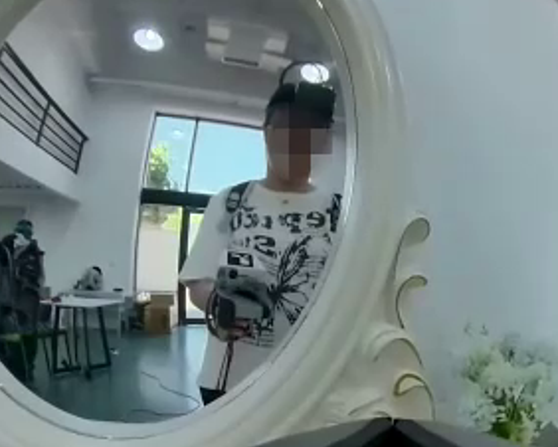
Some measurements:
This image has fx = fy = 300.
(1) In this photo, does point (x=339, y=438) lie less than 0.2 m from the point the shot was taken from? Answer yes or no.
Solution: yes
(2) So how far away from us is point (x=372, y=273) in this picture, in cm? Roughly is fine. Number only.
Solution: 27
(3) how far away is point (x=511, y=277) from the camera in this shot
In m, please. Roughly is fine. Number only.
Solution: 0.36
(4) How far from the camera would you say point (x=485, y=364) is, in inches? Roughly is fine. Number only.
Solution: 9
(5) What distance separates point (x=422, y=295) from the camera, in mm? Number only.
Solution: 317
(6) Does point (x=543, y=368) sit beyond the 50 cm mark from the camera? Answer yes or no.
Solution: no
